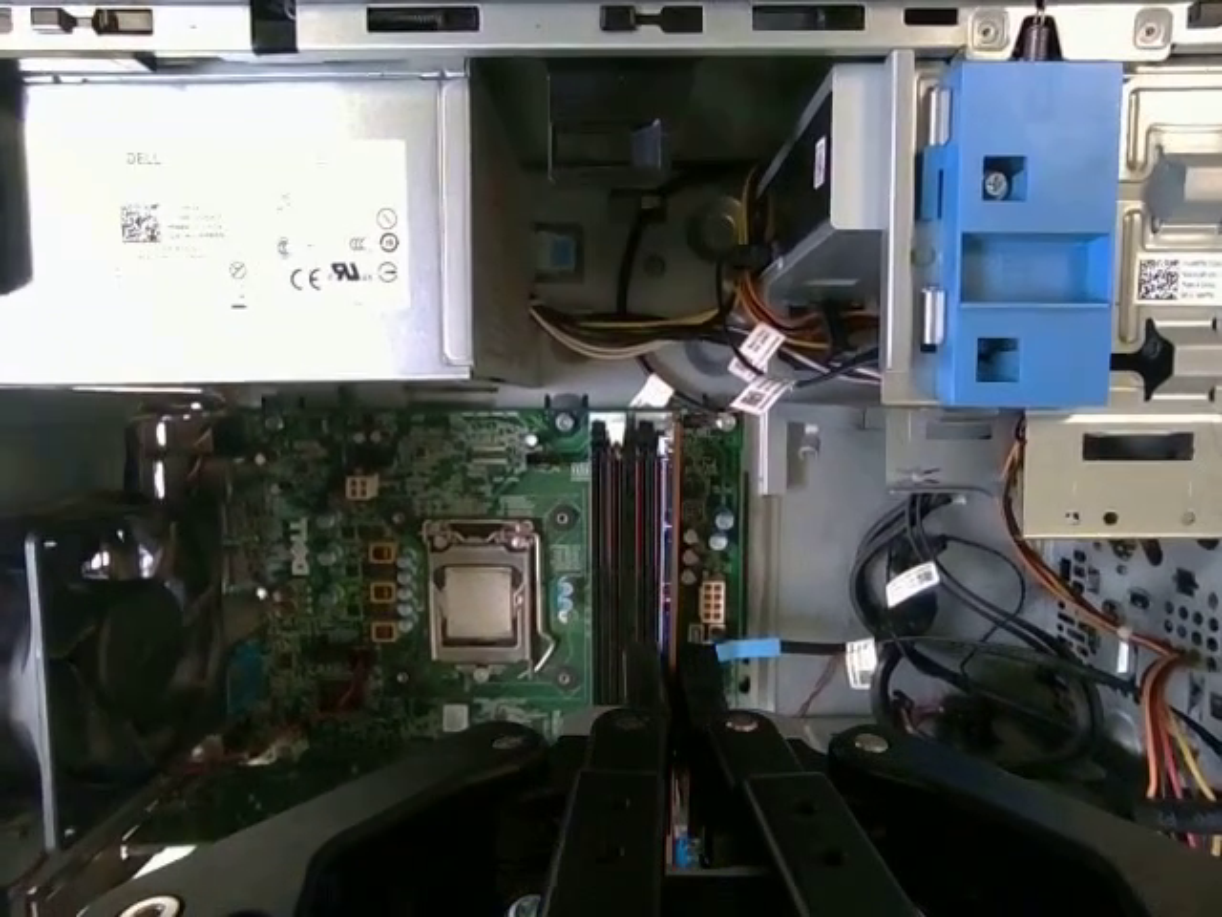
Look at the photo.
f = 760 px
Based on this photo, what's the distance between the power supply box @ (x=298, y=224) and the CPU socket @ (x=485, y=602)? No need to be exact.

Approx. 20 cm

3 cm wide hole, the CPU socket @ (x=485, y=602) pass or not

No

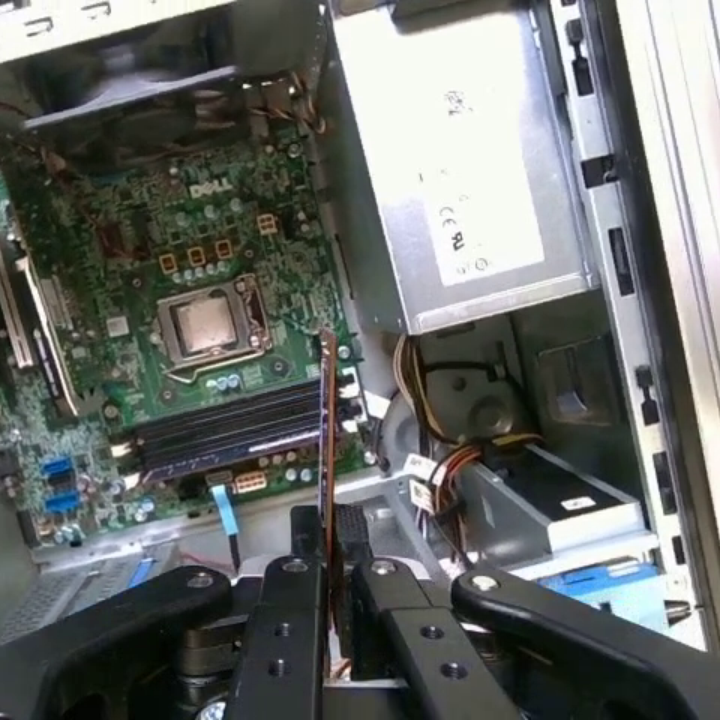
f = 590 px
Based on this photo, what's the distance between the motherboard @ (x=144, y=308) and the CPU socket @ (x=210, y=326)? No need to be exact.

Approx. 5 cm

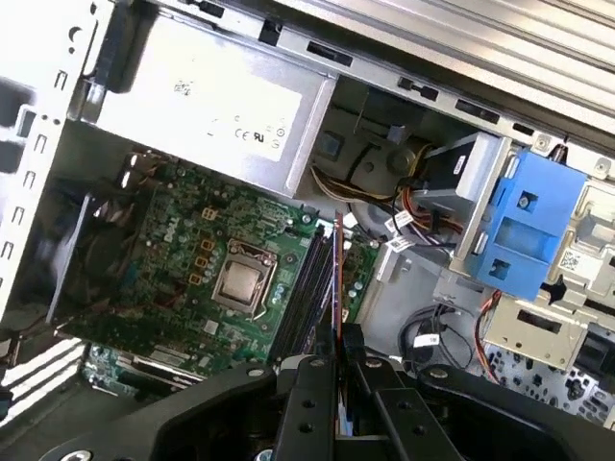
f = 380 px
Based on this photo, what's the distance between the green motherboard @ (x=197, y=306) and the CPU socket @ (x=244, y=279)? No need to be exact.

Approx. 6 cm

